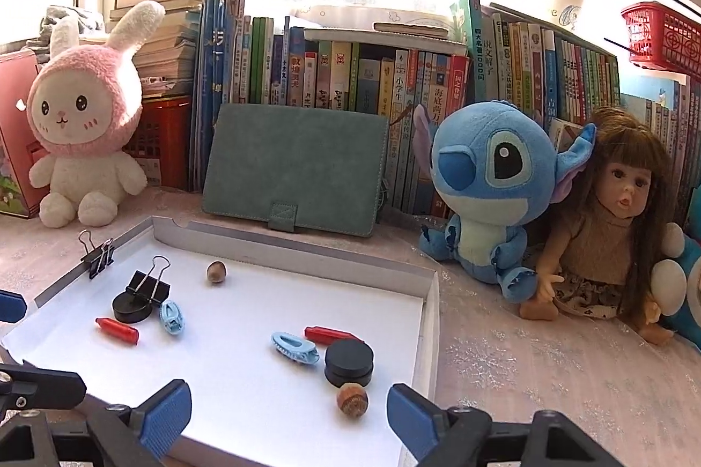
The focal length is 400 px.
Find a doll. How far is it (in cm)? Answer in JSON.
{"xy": [620, 228], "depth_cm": 31.2}
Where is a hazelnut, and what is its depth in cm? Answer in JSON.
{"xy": [353, 402], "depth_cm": 23.6}
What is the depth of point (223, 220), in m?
0.480
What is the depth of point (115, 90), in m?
0.388
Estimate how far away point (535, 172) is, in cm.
29.7
